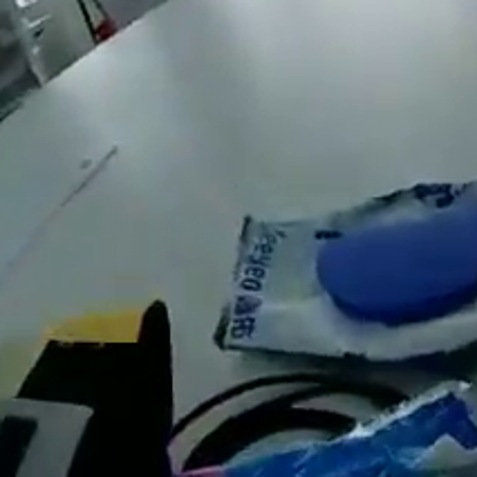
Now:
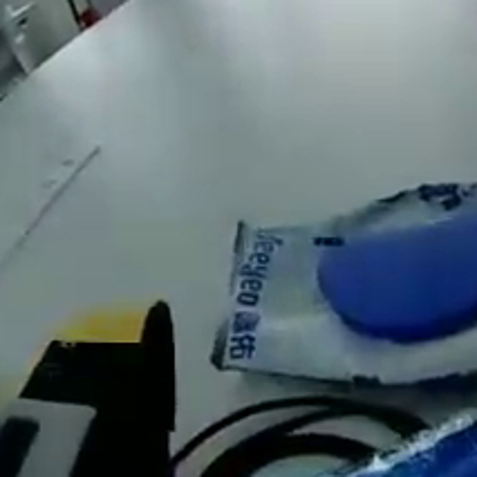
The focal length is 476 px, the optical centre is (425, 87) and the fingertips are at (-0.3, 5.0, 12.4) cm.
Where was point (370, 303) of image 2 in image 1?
[363, 289]
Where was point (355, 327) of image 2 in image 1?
[348, 310]
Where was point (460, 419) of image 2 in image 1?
[436, 390]
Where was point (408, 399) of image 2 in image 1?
[393, 376]
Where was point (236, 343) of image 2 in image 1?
[237, 324]
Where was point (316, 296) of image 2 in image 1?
[314, 283]
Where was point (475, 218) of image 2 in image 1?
[465, 214]
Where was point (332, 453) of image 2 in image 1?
[321, 427]
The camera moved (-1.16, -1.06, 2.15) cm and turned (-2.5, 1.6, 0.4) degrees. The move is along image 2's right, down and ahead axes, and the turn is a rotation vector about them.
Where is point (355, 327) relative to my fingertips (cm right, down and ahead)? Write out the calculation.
In image 1: (348, 310)
Lens distortion: too large to triangulate
Depth ≈ 20.9 cm
Right of the camera ≈ -3.4 cm
Down from the camera ≈ 11.7 cm
Offset = (right, down, depth) - fingertips = (-3.4, 11.7, 20.9) - (-0.3, 5.0, 12.4) = (-3.1, 6.7, 8.5) cm
Between the fingers? no
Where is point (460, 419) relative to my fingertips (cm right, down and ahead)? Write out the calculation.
In image 1: (436, 390)
Lens distortion: too large to triangulate
Depth ≈ 14.4 cm
Right of the camera ≈ 1.3 cm
Down from the camera ≈ 12.3 cm
Offset = (right, down, depth) - fingertips = (1.3, 12.3, 14.4) - (-0.3, 5.0, 12.4) = (1.6, 7.3, 2.0) cm
Between the fingers? no
